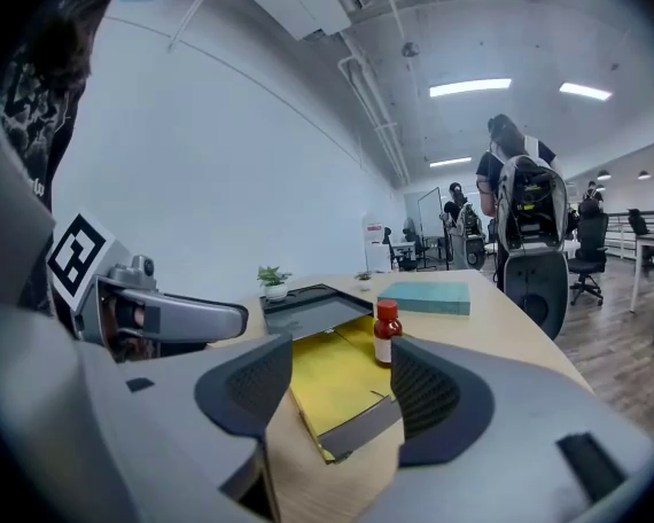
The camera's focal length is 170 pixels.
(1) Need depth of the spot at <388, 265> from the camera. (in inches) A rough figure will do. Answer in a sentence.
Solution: The depth is 93 inches.
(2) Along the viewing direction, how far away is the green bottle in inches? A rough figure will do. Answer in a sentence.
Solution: This photo doesn't show any green bottle.
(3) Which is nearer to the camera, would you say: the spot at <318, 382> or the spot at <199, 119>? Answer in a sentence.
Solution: The spot at <318, 382> sits closer.
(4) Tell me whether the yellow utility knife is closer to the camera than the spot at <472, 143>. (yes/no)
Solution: This photo doesn't show any yellow utility knife.
